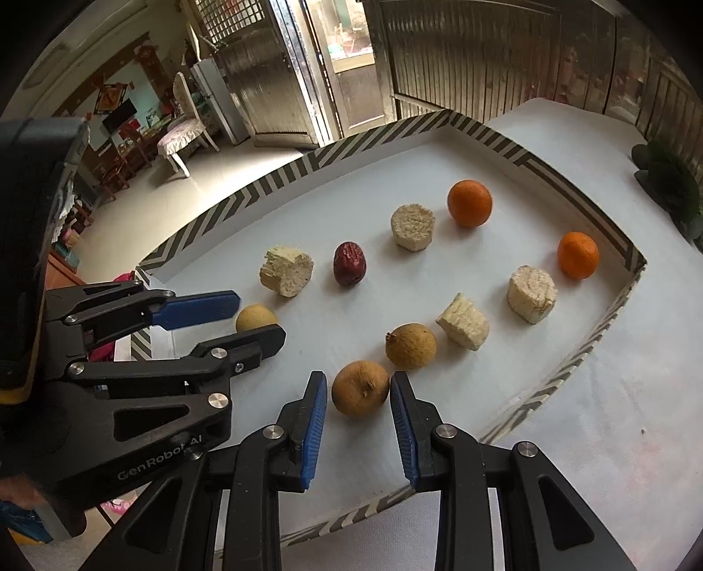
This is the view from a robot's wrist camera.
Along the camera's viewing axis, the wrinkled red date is 15.4cm out.
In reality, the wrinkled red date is 1.9cm wide.
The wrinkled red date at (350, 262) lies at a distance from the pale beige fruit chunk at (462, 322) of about 7.1cm.
